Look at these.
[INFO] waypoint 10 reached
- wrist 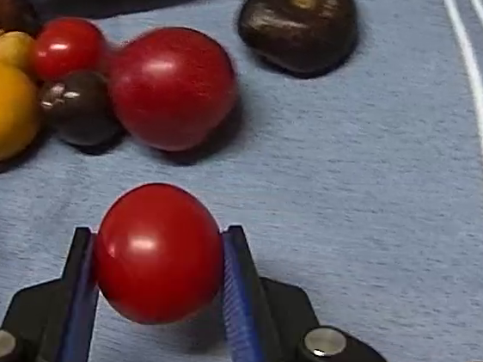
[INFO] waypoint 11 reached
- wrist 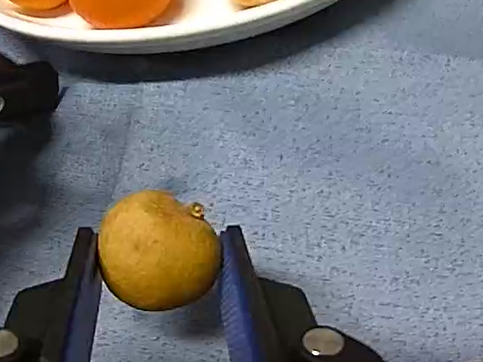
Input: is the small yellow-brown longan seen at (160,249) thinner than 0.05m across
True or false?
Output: true
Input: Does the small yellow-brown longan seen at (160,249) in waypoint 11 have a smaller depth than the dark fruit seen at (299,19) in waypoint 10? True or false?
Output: true
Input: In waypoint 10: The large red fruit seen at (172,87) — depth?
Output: ~0.16m
